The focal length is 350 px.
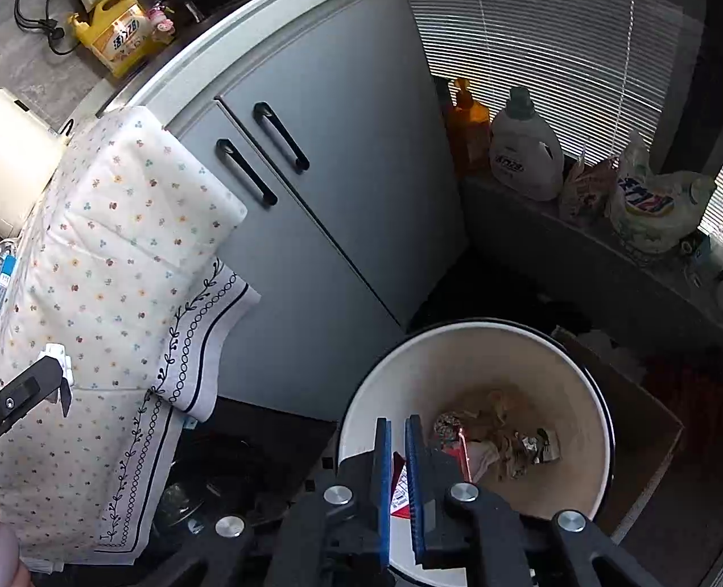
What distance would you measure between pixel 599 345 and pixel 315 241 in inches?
32.80

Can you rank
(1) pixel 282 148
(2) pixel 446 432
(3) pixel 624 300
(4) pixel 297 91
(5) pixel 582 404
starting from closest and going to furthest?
(5) pixel 582 404 < (4) pixel 297 91 < (1) pixel 282 148 < (2) pixel 446 432 < (3) pixel 624 300

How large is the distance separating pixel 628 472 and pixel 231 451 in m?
0.78

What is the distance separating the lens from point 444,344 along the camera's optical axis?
320 millimetres

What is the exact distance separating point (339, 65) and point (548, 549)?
50.8 centimetres

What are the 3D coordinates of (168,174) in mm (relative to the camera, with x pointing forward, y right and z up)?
(296, -192, 123)

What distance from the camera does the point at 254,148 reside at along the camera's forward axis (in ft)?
1.28

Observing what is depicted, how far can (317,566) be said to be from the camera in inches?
1.95

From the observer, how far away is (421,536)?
2.43 inches

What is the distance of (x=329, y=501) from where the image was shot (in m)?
0.07

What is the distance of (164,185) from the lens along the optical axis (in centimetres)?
29.9

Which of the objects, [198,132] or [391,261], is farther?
[391,261]

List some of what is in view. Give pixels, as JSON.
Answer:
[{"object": "red-and-white wrapper", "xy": [401, 494]}]

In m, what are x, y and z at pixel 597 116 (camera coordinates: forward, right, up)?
(0.478, 0.419, 0.347)

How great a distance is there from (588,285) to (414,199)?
0.47m

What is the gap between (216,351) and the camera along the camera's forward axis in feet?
1.52

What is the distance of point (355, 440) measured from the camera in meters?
0.30

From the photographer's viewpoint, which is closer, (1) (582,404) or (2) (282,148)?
(1) (582,404)
